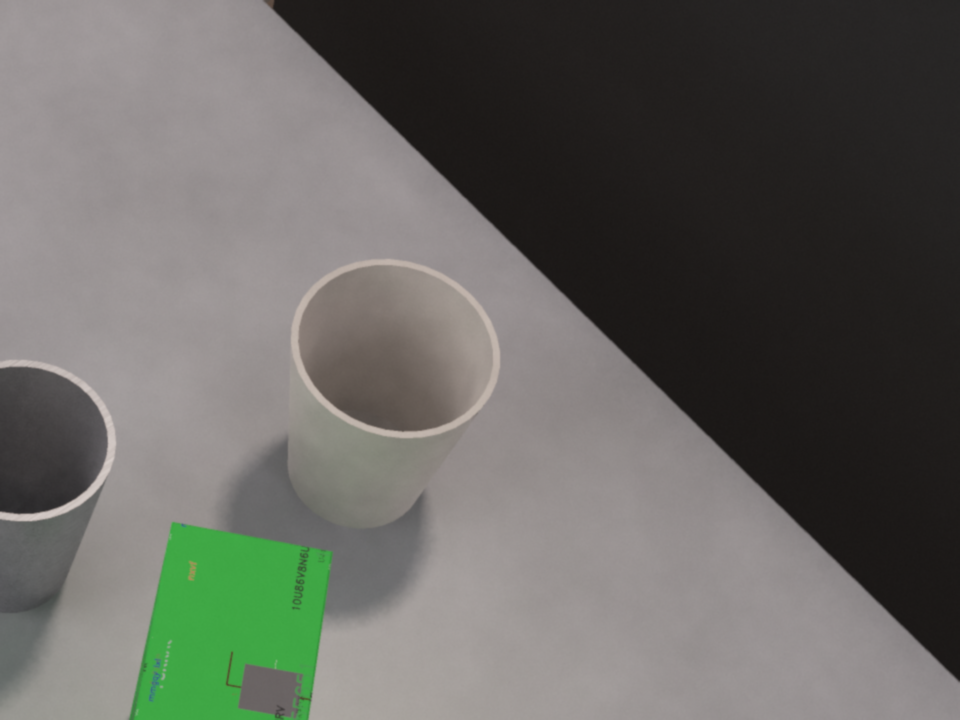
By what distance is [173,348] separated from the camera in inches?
43.30

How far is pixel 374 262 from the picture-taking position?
1024mm

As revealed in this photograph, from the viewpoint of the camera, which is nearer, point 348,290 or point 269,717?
point 269,717

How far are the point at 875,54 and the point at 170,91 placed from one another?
342 millimetres

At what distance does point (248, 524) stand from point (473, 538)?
0.333 feet

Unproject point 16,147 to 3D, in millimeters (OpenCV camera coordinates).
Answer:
(-220, -101, 1142)

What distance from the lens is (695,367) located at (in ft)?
4.472

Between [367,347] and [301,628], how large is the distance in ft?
0.783

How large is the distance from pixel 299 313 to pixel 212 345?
115 mm

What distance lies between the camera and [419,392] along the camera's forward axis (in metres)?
1.075

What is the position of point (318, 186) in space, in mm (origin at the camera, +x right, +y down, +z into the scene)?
(-79, -84, 1167)

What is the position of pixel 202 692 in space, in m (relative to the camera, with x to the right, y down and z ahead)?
(-0.096, 0.115, 0.827)

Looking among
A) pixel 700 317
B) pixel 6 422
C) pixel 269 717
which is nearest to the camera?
pixel 269 717

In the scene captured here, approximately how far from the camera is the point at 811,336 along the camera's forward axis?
127.2 centimetres

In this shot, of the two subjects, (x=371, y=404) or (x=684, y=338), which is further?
(x=684, y=338)

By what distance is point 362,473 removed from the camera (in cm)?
101.5

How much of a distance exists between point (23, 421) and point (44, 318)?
115mm

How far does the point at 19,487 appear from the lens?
1.023 metres

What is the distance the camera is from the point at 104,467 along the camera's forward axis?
94.4 centimetres

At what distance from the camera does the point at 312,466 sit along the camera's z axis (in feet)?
3.389

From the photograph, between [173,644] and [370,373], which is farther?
[370,373]

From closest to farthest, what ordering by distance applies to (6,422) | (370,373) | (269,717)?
(269,717)
(6,422)
(370,373)

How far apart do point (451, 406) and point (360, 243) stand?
0.440 feet
